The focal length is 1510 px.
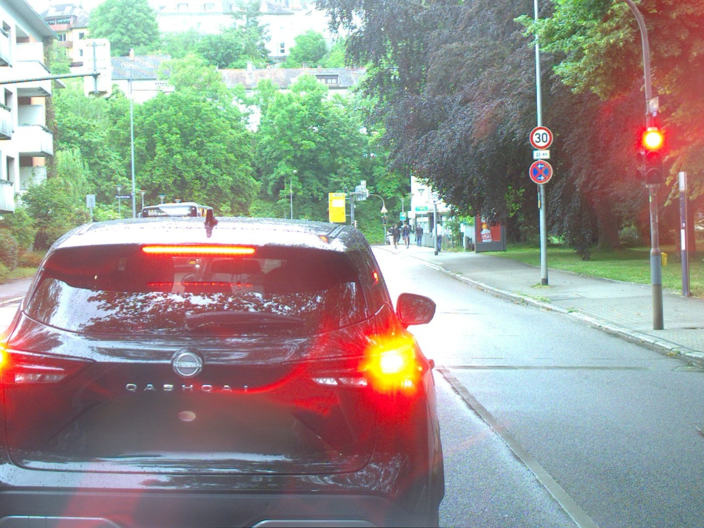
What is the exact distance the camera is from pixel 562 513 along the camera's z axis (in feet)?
28.1

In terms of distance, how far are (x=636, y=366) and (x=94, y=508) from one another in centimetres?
1407

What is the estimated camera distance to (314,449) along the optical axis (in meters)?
5.14

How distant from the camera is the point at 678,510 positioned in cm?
864

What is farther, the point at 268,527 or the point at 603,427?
the point at 603,427

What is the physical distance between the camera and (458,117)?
5922cm

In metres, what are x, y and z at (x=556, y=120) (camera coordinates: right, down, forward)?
(6.39, -4.45, 47.24)

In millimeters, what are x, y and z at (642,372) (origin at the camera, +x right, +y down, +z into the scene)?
(3348, 1234, 17426)

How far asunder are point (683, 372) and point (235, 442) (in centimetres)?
1283

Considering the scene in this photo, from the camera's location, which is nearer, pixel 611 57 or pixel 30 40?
pixel 611 57

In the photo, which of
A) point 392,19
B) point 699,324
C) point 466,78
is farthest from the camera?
point 392,19

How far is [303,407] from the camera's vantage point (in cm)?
508

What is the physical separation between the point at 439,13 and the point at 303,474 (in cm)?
5479

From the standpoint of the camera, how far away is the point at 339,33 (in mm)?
64072

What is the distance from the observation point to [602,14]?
32.8 metres

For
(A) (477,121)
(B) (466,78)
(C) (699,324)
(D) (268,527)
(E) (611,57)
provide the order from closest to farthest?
(D) (268,527) < (C) (699,324) < (E) (611,57) < (B) (466,78) < (A) (477,121)

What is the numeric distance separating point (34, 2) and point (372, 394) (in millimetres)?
62100

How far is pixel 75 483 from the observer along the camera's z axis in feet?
16.9

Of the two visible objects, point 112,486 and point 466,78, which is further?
point 466,78

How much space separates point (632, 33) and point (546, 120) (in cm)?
1562

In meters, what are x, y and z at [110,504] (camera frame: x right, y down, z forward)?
(-0.82, 0.82, 5.13)

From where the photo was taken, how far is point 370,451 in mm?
5126

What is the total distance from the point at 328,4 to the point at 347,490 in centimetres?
6009
